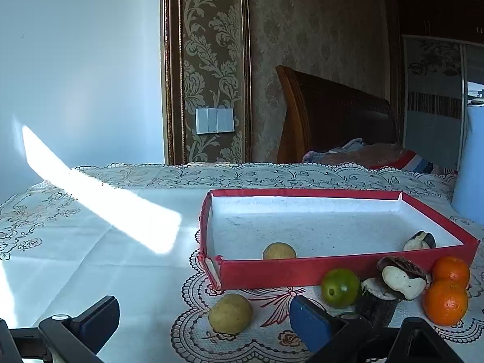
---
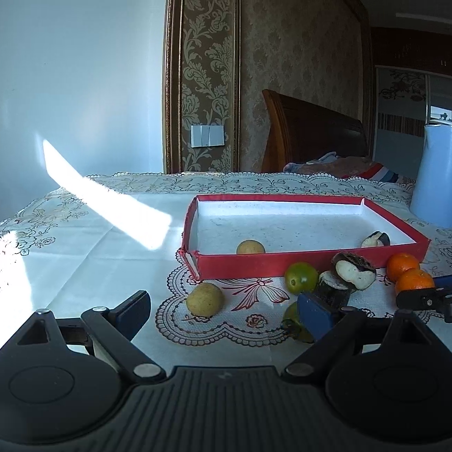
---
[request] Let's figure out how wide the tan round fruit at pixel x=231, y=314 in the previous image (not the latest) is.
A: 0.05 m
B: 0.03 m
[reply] B: 0.03 m
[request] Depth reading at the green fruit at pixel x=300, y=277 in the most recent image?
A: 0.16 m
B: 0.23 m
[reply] B: 0.23 m
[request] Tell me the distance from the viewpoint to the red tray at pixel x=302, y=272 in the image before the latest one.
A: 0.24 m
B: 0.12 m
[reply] A: 0.24 m
